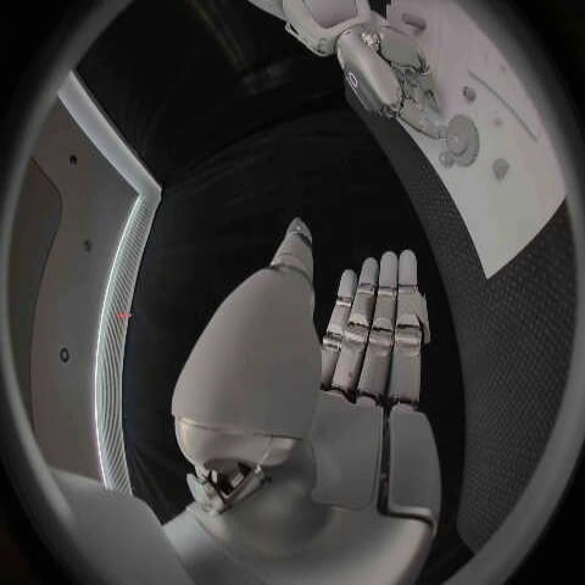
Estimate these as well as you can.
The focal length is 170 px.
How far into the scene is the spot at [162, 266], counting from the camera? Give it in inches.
I'd estimate 38.9 in.

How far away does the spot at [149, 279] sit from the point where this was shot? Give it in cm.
The depth is 101.2 cm.

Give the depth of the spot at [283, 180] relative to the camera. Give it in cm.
Approximately 86.1 cm.

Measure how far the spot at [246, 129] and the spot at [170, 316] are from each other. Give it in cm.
About 125.3 cm.

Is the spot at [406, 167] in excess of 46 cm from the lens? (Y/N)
N

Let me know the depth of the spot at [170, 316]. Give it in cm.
It's 83.4 cm away.

